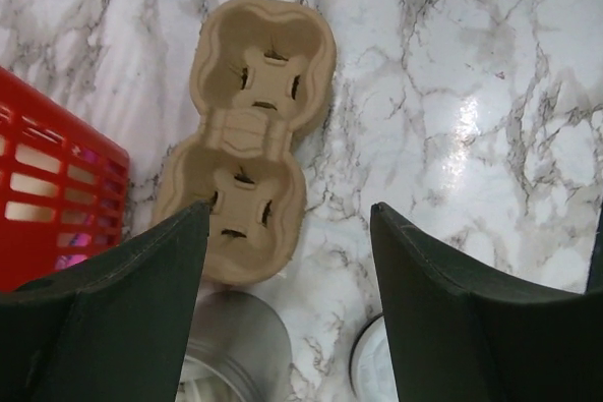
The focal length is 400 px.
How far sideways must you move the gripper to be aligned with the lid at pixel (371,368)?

2.3 inches to the right

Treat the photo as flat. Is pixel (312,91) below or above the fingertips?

above

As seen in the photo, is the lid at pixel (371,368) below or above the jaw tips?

below

